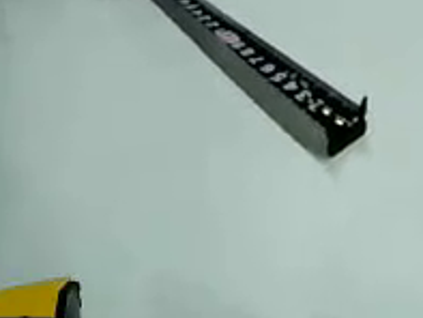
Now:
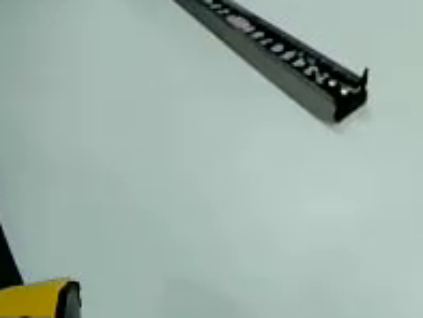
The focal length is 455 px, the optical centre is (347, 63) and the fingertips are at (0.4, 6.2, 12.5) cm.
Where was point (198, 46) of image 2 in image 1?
[186, 60]
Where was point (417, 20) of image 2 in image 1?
out of view
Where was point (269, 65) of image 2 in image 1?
[258, 87]
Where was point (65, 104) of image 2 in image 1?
[43, 120]
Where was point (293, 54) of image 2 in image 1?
[284, 76]
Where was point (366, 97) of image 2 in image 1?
[365, 128]
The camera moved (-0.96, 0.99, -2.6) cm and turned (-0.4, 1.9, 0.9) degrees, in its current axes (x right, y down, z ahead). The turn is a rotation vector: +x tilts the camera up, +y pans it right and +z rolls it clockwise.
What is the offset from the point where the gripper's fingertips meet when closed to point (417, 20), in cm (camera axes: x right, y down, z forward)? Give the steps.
Same point in image 1: out of view, so can't triangulate
Estimated depth ≈ 31.2 cm
Right of the camera = (x − centre x) × depth / focal length = (417 − 347) × 31.2 / 455 = 4.8 cm
Down from the camera = (y − centre y) × depth / focal length = (20 − 63) × 31.2 / 455 = -2.9 cm
Offset = (right, down, depth) − fingertips = (4.8, -2.9, 31.2) − (0.4, 6.2, 12.5) = (4.4, -9.1, 18.7) cm
Between the fingers? no
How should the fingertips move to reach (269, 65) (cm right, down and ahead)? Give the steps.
Same point in image 1: (258, 87)
Lens distortion: small
Corrected for the turn = (258, 87) rotated by (0.4, -1.9, -0.9) degrees = (243, 85)
Parallax in x = 243 − 269 = -26 px
Pixels from centre = 243 − 347 = -104 px
Depth = (focal length × move right − pixels from centre × move ahead) / parallax = (455 × (-0.96) − (-104) × (-2.6)) / (-26) = (-436.8 − 270.4) / (-26) = -707.2 / (-26) = 27.2 cm
Right of the camera = (x − centre x) × depth / focal length = (269 − 347) × 27.2 / 455 = -4.7 cm
Down from the camera = (y − centre y) × depth / focal length = (65 − 63) × 27.2 / 455 = 0.1 cm
Offset = (right, down, depth) − fingertips = (-4.7, 0.1, 27.2) − (0.4, 6.2, 12.5) = (-5.1, -6.1, 14.7) cm
Between the fingers? no
